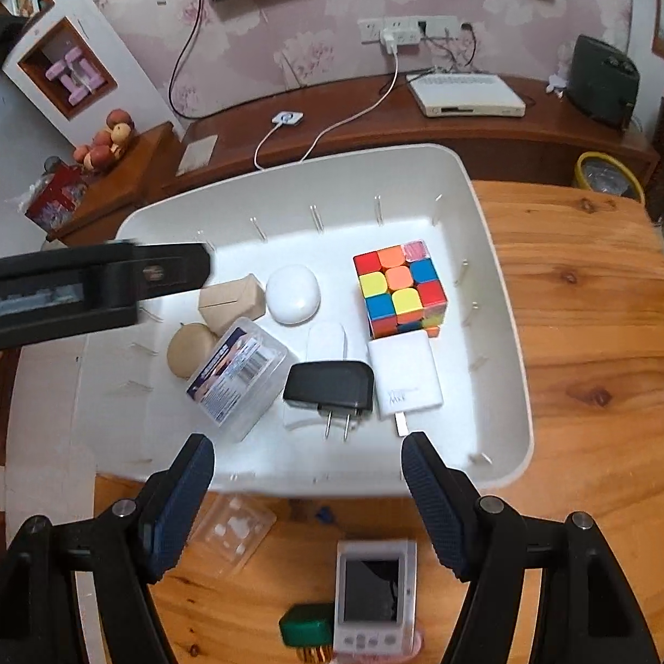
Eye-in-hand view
- Which side of the image would the white bin seen at (500, 304) move toward on its way to the gold ball seen at (190, 358), the left or the right?
- left
- which way does the white rounded case seen at (293, 294) need to move to get to the colour cube seen at (400, 293)? left or right?
- right
- If the screen seen at (372, 592) were picked up and set down at the white bin seen at (500, 304), which way would it have moved across the image: left or right?
- right
- Toward which side of the frame must the green block seen at (304, 628) be moved to get to the gold ball seen at (190, 358)? Say left or right.
- left
- what move in the camera's directions, left/right, up/down and forward/back, gets the colour cube seen at (400, 293) to where the white charger seen at (405, 375) is? Answer in cm.
- right: 0.5 cm, down: 5.4 cm and forward: 0.7 cm
